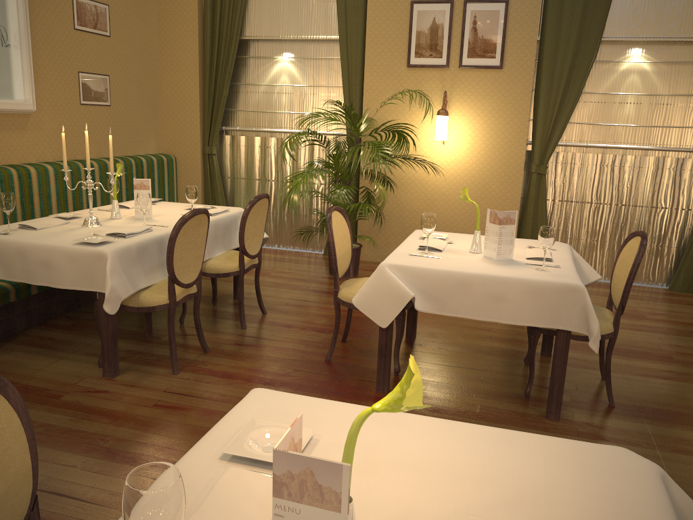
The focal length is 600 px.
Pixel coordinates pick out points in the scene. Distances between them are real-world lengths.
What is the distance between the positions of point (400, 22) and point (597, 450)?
5284mm

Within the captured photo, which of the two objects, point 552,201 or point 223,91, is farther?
point 223,91

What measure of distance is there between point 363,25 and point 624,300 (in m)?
4.05

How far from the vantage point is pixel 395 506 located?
3.83 feet

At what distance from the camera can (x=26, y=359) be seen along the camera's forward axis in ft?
11.9

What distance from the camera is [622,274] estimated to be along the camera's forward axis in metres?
3.29

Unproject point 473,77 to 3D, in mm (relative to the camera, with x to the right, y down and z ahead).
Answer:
(1230, -1768, 5817)

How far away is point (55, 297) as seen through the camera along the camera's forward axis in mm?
4333

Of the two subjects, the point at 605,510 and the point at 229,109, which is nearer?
the point at 605,510

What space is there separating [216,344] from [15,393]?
2597mm

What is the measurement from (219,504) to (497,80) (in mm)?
5399

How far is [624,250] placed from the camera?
3.41m

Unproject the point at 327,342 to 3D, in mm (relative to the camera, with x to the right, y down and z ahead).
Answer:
(-127, 561, 4097)

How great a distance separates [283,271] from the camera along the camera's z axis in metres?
5.91

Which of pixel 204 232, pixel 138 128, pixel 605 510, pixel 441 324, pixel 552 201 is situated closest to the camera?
pixel 605 510

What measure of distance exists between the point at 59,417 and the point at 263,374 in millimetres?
1100

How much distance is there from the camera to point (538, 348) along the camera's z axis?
4.14 m

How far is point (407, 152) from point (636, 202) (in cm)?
228

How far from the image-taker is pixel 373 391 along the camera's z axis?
339cm

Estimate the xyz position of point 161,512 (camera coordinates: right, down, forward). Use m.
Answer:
(-0.25, 0.35, 0.82)

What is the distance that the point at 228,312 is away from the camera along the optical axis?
463cm

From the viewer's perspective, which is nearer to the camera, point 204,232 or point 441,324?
point 204,232

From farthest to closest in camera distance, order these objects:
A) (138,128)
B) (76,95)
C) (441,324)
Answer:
(138,128) → (76,95) → (441,324)
